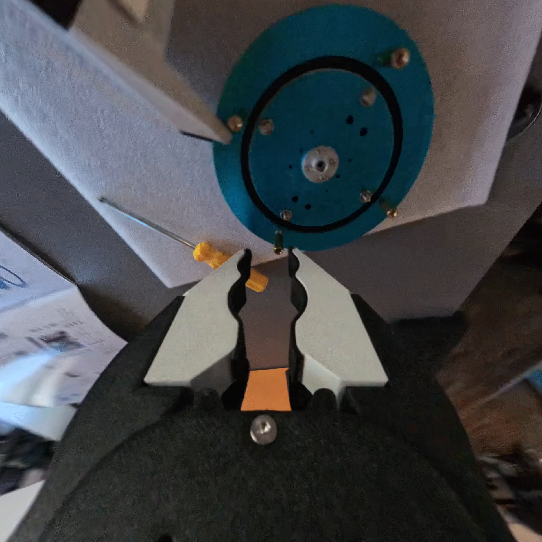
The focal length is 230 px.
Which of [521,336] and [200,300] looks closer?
[200,300]

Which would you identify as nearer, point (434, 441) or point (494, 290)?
point (434, 441)

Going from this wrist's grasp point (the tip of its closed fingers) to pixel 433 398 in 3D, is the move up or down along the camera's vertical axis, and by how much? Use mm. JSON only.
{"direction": "down", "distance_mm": 48}

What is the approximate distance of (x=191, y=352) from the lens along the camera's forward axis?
0.072 m

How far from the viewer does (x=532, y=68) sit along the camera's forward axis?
0.127 m

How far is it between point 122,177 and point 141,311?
15.2 cm

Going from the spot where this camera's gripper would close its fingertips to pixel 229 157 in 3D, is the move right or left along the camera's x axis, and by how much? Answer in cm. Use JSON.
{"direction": "left", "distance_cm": 2.3}

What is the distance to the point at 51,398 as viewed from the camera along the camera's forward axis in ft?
1.158

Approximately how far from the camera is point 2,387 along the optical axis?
31.3 cm

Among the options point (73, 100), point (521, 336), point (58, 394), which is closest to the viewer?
point (73, 100)

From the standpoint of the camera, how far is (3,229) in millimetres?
181

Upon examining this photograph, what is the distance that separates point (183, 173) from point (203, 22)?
2.96 inches

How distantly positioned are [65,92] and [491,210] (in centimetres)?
30.2

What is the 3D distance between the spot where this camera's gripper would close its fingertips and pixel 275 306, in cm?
11.7

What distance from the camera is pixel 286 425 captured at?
0.051m

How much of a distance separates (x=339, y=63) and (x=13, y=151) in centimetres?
20.0

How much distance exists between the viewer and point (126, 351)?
7.2 centimetres

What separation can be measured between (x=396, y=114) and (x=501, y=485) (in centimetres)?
634.9

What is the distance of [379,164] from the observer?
0.131 metres

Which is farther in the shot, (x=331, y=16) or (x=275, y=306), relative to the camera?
(x=275, y=306)

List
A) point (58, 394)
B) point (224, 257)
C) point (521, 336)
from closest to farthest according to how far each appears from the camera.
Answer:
point (224, 257) < point (58, 394) < point (521, 336)

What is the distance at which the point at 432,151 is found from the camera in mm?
152

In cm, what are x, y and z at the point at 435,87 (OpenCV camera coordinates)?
(9.3, -10.4, 12.9)

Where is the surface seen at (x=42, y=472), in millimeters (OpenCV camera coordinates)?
(-1712, 1510, 1702)

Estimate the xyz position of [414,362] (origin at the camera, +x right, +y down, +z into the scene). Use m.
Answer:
(0.043, 0.027, 0.068)

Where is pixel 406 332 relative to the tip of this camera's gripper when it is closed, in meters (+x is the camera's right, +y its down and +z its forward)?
(0.163, 0.088, 0.120)

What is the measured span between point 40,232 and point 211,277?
0.590 ft
